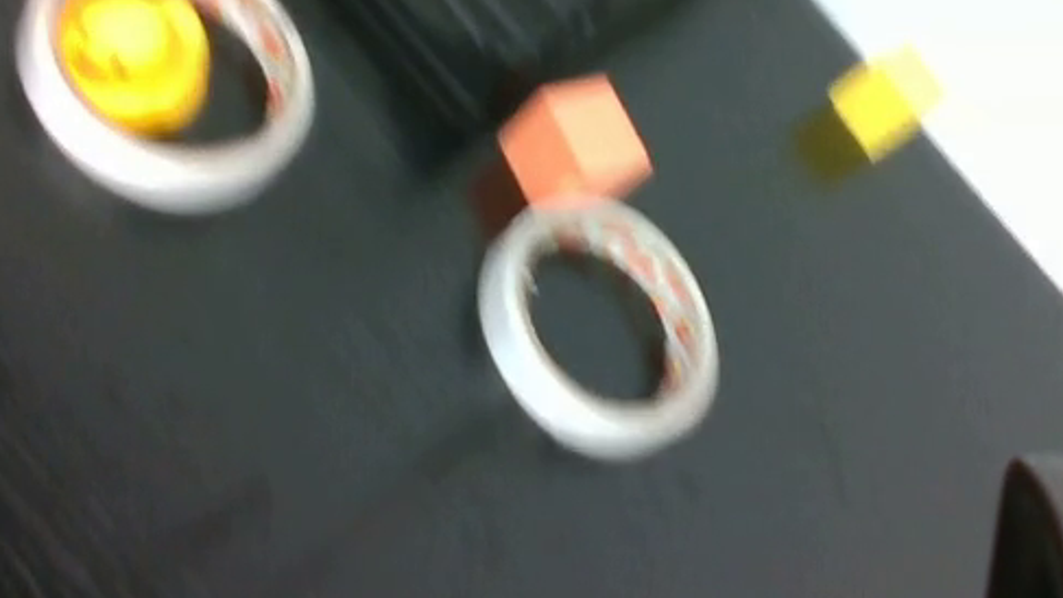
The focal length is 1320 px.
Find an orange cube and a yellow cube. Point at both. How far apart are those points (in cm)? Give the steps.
Orange cube: at (568, 142), depth ~ 50.6 cm
Yellow cube: at (885, 94), depth ~ 65.2 cm
Difference across the image ~ 15.8 cm
Depth difference = 65.2 - 50.6 = 14.6 cm
Total distance = sqrt(difference across the image**2 + depth difference**2) = sqrt(15.8**2 + 14.6**2) = 21.5 cm
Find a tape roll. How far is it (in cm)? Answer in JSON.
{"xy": [175, 180], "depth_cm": 43.4}
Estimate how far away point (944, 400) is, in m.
0.605
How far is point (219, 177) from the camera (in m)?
0.440
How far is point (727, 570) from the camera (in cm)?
49.4
